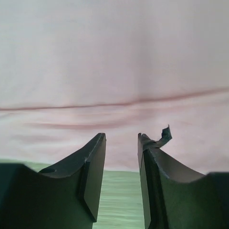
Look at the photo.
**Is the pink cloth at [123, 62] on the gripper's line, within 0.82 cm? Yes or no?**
no

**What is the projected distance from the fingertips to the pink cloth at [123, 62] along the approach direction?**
around 12.9 cm

